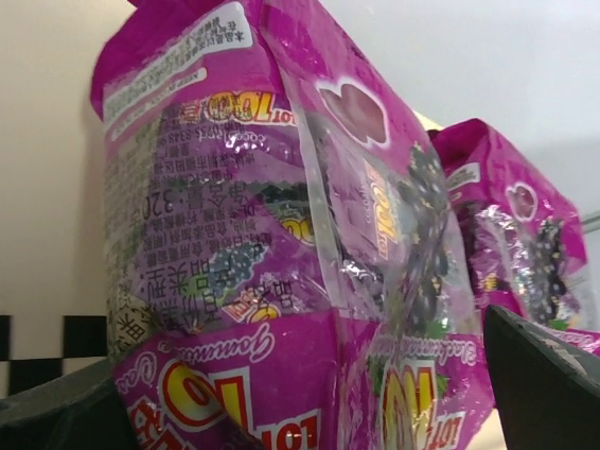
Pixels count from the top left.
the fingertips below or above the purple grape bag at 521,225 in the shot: below
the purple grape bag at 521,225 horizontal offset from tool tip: 3.8 inches right
